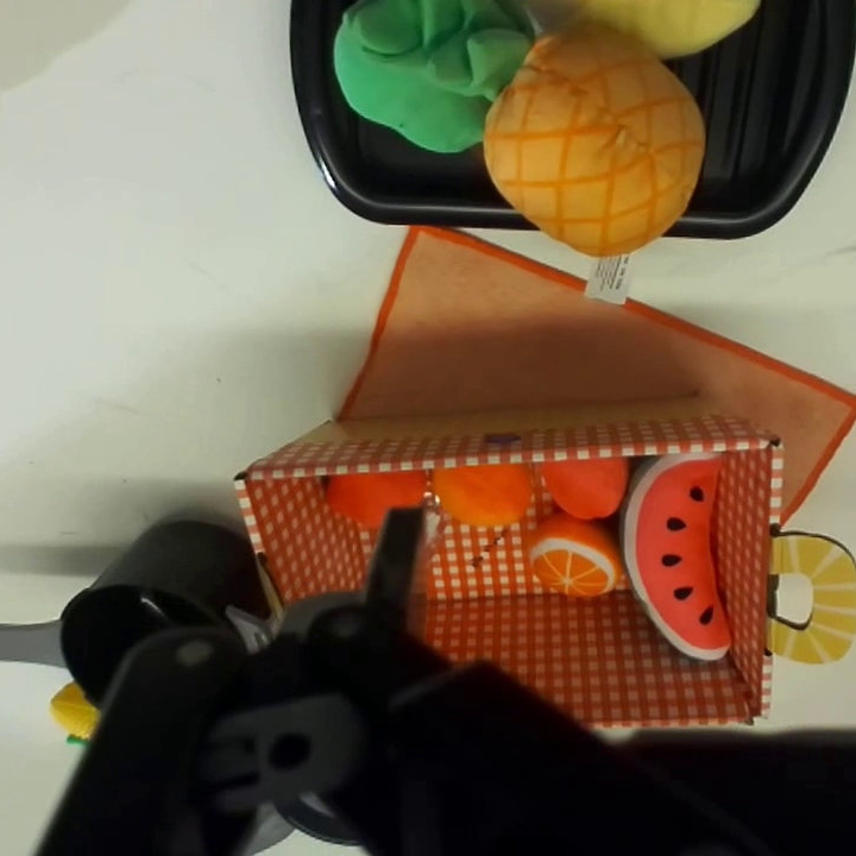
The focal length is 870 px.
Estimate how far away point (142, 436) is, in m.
0.54
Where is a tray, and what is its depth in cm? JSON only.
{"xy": [770, 79], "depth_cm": 42.2}
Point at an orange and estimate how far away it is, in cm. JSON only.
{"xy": [574, 551], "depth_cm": 50.3}
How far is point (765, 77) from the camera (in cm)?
42.3
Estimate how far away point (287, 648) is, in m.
0.12
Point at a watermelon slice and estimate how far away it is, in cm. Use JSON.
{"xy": [669, 507], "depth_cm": 46.8}
